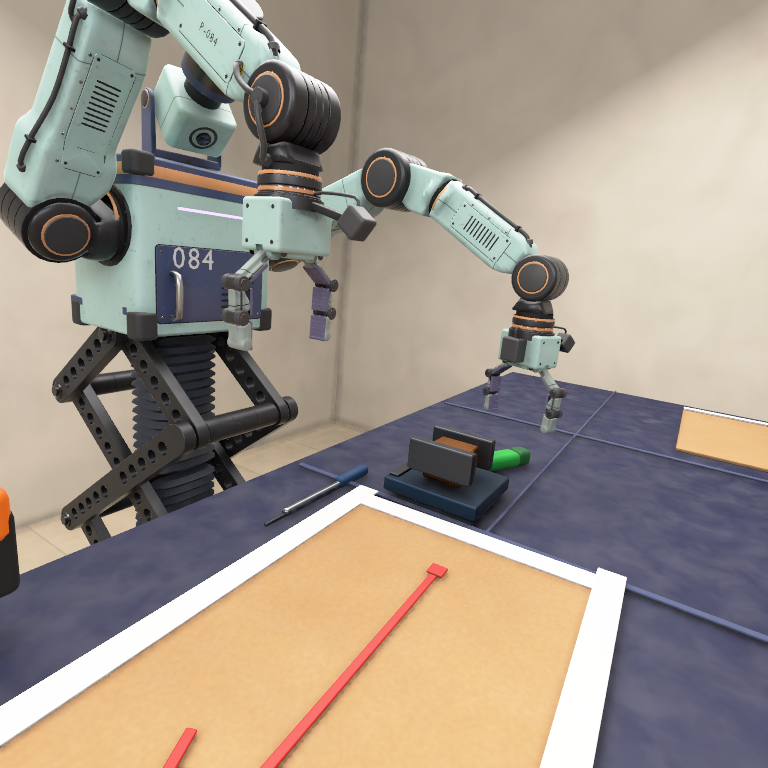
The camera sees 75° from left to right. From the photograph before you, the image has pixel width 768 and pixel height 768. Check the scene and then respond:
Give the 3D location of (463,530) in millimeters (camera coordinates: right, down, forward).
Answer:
(97, 180, 611)

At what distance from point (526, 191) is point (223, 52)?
7.472 ft

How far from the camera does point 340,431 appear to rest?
3.179 metres

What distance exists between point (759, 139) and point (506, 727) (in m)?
2.472

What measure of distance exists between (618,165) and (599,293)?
1.877ft

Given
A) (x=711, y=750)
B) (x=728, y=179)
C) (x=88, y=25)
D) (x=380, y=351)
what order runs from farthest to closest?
1. (x=380, y=351)
2. (x=728, y=179)
3. (x=88, y=25)
4. (x=711, y=750)

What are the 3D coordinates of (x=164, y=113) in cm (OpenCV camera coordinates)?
(-35.0, -43.1, 79.4)

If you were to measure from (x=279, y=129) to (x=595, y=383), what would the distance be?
7.594 feet

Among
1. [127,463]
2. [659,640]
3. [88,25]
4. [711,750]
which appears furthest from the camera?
[127,463]

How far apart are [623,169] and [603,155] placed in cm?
11.4

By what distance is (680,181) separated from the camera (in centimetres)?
214.3

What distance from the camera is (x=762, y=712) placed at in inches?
15.66

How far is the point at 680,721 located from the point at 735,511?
0.495 meters

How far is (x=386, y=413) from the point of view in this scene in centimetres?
315.2

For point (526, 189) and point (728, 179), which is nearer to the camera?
point (728, 179)

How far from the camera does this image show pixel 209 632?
416 mm

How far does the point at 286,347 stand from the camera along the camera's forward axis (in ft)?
9.338

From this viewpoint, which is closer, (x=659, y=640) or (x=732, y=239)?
(x=659, y=640)

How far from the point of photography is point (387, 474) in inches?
30.66

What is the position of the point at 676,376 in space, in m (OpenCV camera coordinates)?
(1.328, -0.034, 2.262)

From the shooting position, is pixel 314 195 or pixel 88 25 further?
pixel 88 25

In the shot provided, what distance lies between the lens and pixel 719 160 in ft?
6.759

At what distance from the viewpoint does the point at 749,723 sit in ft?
1.268
